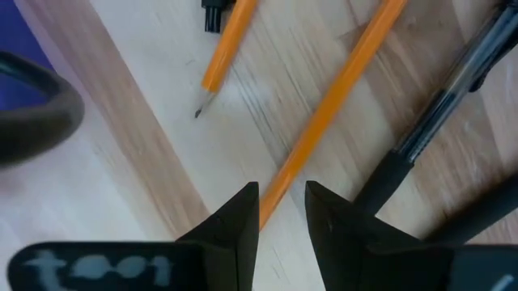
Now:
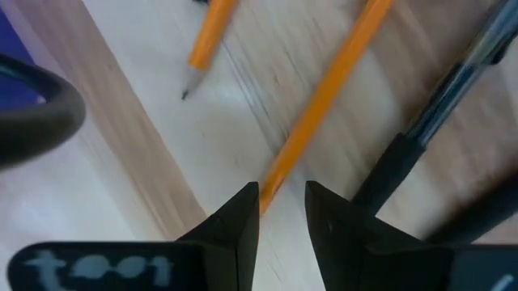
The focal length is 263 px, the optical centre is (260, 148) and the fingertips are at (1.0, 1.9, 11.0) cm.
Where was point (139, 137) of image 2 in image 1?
[154, 149]
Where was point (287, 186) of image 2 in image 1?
[290, 195]
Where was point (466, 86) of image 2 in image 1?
[449, 110]
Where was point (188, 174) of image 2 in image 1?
[199, 183]
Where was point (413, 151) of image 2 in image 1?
[404, 166]
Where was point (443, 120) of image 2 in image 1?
[429, 139]
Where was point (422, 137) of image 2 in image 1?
[410, 154]
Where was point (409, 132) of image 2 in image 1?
[400, 149]
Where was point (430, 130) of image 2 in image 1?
[417, 148]
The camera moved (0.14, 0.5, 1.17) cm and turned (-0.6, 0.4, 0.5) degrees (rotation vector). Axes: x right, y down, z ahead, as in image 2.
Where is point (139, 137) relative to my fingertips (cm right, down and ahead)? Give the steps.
Match in image 1: (154, 149)
Lens distortion: small
Without the rotation = (154, 149) rotated by (0.6, -0.4, -0.5) degrees = (152, 147)
Disparity in x = 152 − 139 = 13 px
Pixels from centre = 152 − 260 = -108 px
Depth = (focal length × move right − pixels from centre × move ahead) ÷ disparity = (263 × 0.14 − (-108) × 1.17) ÷ 13 = (36.82 − (-126.36)) ÷ 13 = 163.18 ÷ 13 = 12.6 cm
Right of the camera = (x − centre x) × depth ÷ focal length = (139 − 260) × 12.6 ÷ 263 = -5.8 cm
Down from the camera = (y − centre y) × depth ÷ focal length = (137 − 148) × 12.6 ÷ 263 = -0.5 cm
Offset = (right, down, depth) − fingertips = (-5.8, -0.5, 12.6) − (1.0, 1.9, 11.0) = (-6.8, -2.4, 1.6) cm
Between the fingers? no
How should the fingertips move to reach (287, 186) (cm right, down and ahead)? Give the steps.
Match in image 1: (290, 195)
Lens distortion: small
Without the rotation = (290, 195) rotated by (0.6, -0.4, -0.5) degrees = (288, 192)
Disparity in y = 192 − 186 = 6 px, too small to triangulate
Depth ≈ 11.8 cm
Right of the camera = (x − centre x) × depth ÷ focal length = (287 − 260) × 11.8 ÷ 263 = 1.2 cm
Down from the camera = (y − centre y) × depth ÷ focal length = (186 − 148) × 11.8 ÷ 263 = 1.7 cm
Offset = (right, down, depth) − fingertips = (1.2, 1.7, 11.8) − (1.0, 1.9, 11.0) = (0.2, -0.2, 0.8) cm
Between the fingers? maybe
